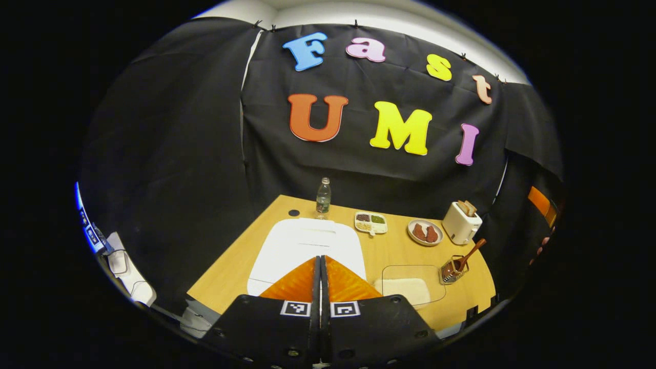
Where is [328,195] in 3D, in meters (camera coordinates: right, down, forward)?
(0.007, 0.035, 0.653)

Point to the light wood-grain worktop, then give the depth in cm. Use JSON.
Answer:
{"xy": [233, 266], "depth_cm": 39.4}

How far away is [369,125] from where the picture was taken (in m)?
0.775

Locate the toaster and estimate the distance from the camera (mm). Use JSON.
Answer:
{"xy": [460, 222], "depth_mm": 528}

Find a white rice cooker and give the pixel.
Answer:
[307, 245]

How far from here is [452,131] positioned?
67.2 cm

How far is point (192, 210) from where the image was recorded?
601 millimetres

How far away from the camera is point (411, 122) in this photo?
2.380 feet

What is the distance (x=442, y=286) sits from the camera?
343 mm

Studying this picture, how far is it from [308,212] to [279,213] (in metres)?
0.133

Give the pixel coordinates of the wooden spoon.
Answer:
[479,244]

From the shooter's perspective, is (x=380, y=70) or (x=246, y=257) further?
(x=380, y=70)

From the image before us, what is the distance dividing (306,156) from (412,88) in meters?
0.749

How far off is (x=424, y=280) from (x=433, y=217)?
23.70 inches

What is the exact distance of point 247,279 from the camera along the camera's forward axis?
0.365 metres

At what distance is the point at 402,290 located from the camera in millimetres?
347

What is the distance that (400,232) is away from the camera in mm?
649

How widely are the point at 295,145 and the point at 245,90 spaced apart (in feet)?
1.676

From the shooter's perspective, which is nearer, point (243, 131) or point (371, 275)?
point (371, 275)

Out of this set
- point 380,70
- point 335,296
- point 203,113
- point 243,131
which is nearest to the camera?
point 335,296

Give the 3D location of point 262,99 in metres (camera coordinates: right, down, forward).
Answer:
(-0.364, -0.563, 0.750)
